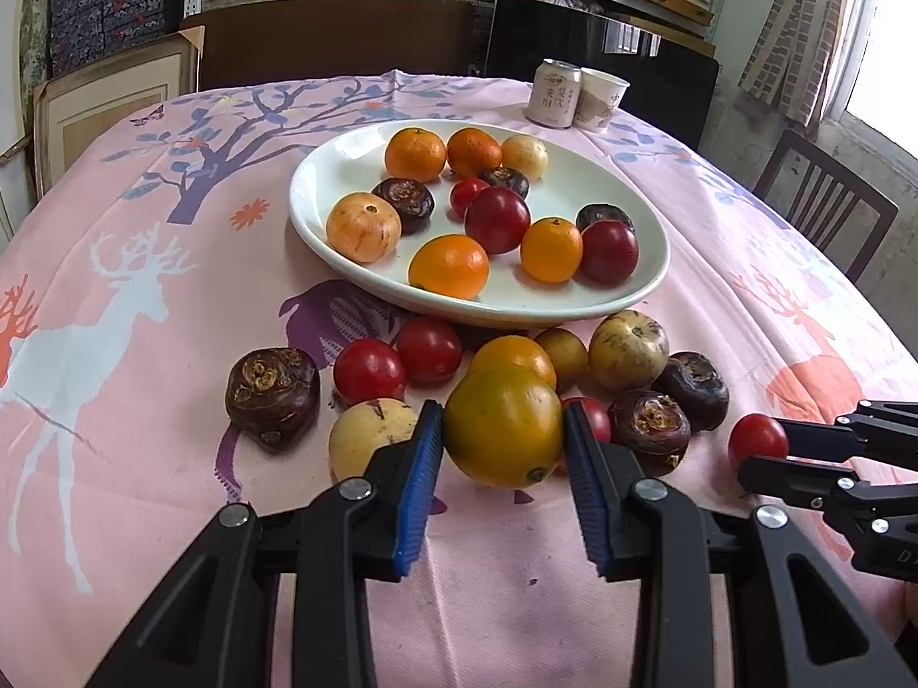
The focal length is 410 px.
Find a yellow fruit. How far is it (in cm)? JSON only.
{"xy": [501, 415], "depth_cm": 10.8}
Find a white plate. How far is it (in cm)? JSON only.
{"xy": [346, 163], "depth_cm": 27.8}
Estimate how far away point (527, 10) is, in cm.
97.8
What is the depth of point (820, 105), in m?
0.973
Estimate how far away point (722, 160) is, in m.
1.484
